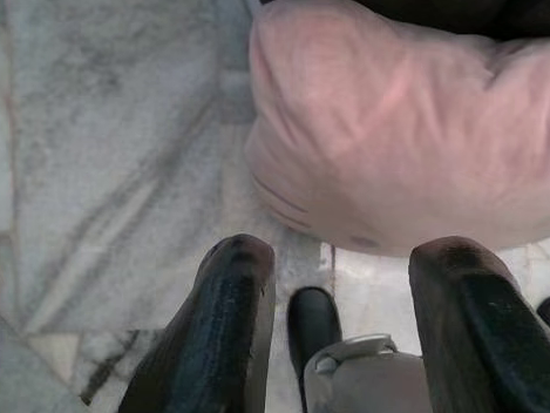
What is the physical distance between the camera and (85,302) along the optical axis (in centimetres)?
65.8

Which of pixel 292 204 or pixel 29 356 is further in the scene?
pixel 29 356

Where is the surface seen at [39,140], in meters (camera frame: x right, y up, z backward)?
(-0.322, 0.091, -0.679)

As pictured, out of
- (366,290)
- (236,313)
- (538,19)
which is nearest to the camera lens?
(236,313)

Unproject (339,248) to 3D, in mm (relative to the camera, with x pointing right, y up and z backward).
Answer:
(88, -56, -642)

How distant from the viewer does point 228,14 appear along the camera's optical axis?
672 millimetres

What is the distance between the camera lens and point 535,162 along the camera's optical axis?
0.346 metres

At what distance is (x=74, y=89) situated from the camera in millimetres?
679

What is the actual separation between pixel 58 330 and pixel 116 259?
12.3 centimetres

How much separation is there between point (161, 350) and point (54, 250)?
66.5 centimetres

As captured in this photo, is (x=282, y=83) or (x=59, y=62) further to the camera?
(x=59, y=62)

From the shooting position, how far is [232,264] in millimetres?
80

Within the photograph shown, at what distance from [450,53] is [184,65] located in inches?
16.51

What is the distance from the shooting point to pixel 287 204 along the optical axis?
492 millimetres

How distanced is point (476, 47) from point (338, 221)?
195 mm

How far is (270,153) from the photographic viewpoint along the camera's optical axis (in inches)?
16.52

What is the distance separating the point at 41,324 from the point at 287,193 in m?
0.422

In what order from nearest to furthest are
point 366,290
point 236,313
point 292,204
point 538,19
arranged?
point 236,313
point 538,19
point 292,204
point 366,290

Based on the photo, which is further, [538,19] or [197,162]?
[197,162]

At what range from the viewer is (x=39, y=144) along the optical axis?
2.226ft

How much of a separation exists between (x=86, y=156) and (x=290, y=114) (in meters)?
0.415

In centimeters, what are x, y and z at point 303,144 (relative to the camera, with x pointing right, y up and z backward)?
(2.3, 4.8, -37.5)

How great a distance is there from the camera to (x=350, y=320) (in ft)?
2.081
